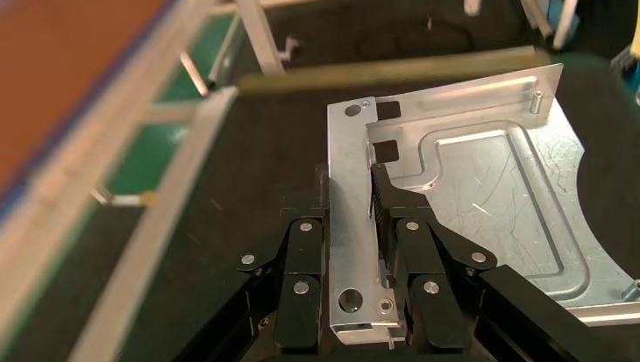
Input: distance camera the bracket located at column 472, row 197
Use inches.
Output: Close to 7.5 inches.
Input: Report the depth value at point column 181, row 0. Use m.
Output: That's 0.392 meters.
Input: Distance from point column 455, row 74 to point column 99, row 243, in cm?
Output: roughly 50.4 centimeters
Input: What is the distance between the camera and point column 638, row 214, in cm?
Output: Roughly 33.3 centimeters.
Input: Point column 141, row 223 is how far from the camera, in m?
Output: It's about 0.475 meters away.
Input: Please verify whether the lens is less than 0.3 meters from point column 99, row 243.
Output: No
